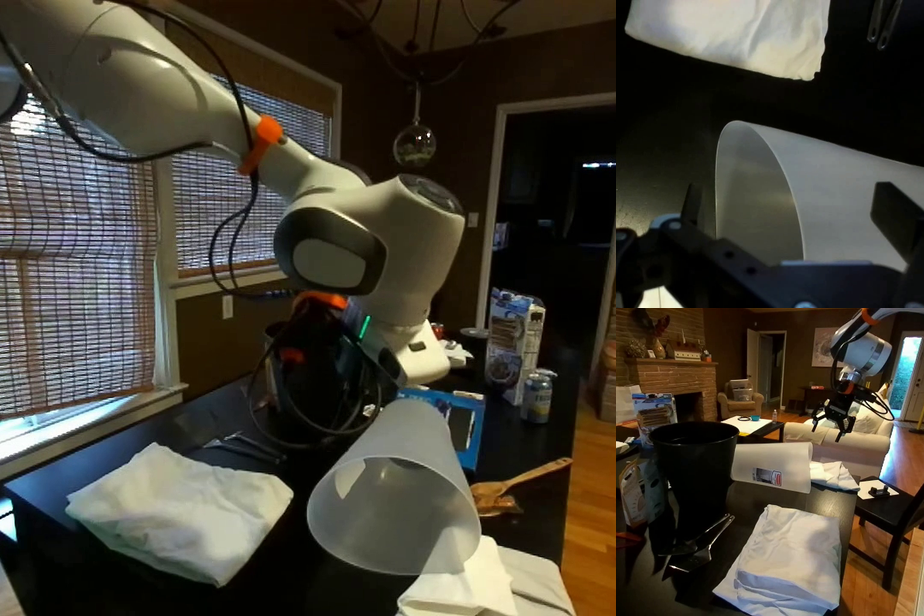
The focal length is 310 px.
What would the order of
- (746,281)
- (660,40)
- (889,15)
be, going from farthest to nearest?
(889,15) → (660,40) → (746,281)

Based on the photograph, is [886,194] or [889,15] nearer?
[886,194]

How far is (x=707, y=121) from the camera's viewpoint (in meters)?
0.394

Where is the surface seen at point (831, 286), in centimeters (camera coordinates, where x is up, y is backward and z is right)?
(-3.7, -9.0, 1.7)

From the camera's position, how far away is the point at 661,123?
36.8 centimetres

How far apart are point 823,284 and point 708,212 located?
325mm

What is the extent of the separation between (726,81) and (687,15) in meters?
0.090

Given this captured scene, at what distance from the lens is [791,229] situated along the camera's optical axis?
41.1cm

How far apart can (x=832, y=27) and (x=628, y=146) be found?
1.096ft

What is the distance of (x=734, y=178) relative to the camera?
0.405 meters

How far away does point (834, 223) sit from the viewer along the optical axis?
0.265m

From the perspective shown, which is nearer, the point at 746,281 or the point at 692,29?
the point at 746,281

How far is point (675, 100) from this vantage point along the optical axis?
37.4 cm

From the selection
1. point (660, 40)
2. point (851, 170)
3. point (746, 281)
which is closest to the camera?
point (746, 281)

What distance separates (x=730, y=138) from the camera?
379mm

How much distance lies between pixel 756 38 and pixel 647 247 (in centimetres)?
34.5

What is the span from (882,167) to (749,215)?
0.170 m

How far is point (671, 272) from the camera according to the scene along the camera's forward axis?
0.369 feet

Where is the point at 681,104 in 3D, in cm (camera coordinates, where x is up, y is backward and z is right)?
(6.2, -37.7, -10.9)

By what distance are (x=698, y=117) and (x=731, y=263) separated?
32.1cm

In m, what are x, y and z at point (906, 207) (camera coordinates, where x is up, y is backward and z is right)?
(-0.023, -0.139, 0.056)

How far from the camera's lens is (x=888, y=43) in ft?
1.720

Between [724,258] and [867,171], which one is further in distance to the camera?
[867,171]
